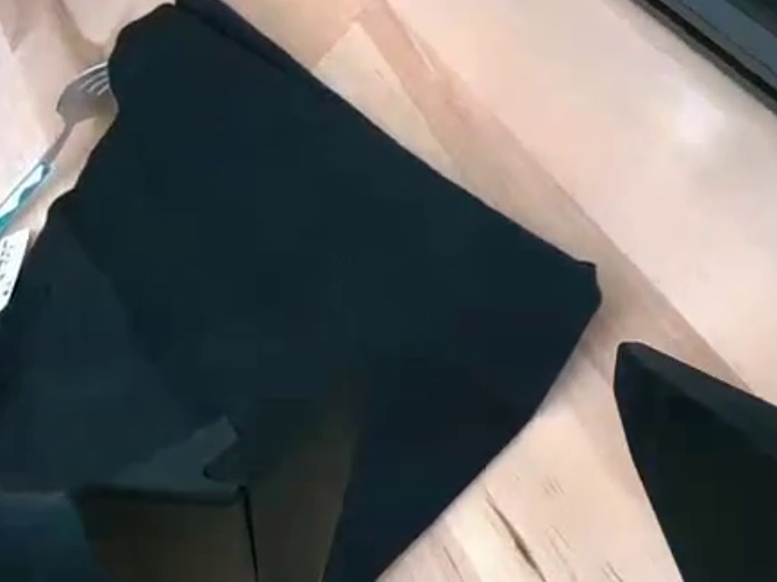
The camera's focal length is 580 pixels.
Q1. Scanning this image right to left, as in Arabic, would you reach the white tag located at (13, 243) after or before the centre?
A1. After.

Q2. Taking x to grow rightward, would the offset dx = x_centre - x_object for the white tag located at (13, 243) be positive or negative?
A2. Positive.

